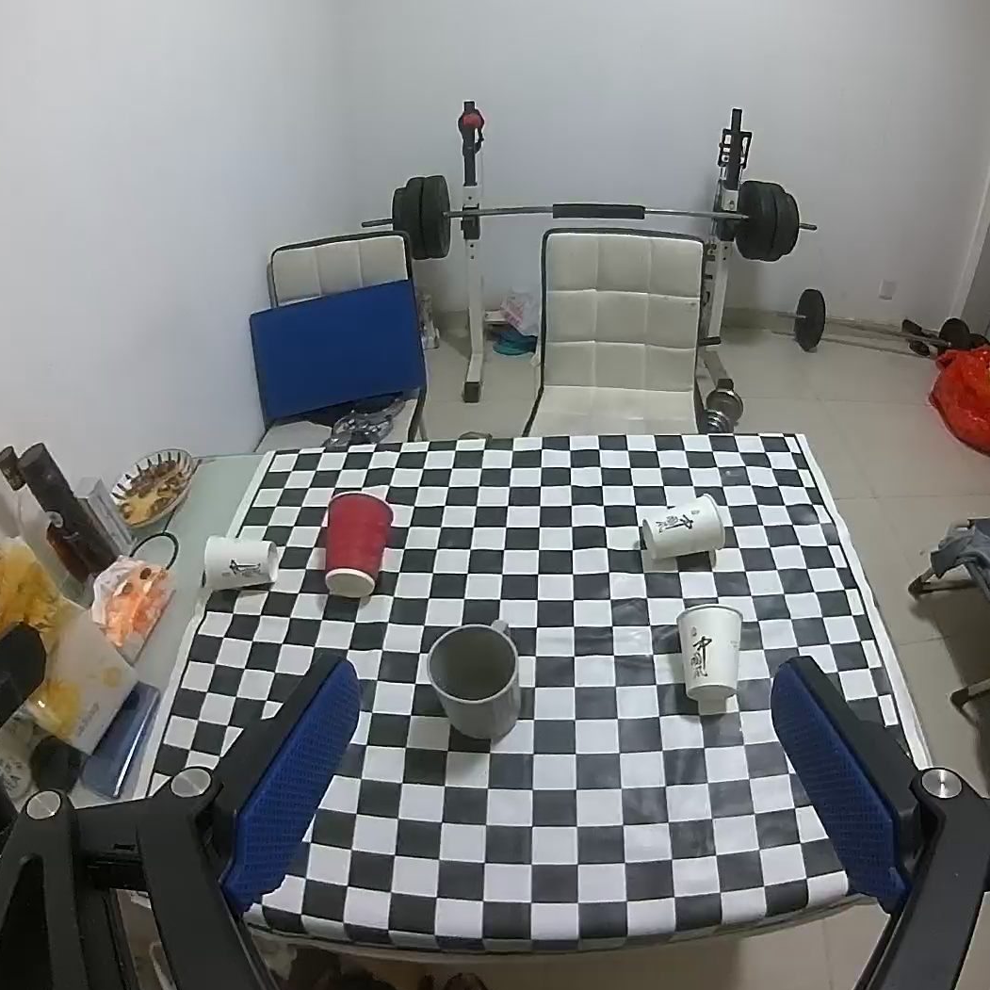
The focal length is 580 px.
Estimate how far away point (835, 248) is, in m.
2.42
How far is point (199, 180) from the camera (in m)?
0.97
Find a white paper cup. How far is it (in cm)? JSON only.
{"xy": [711, 627], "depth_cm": 59.4}
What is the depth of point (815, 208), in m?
2.27
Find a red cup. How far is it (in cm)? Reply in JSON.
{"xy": [356, 516], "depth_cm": 69.1}
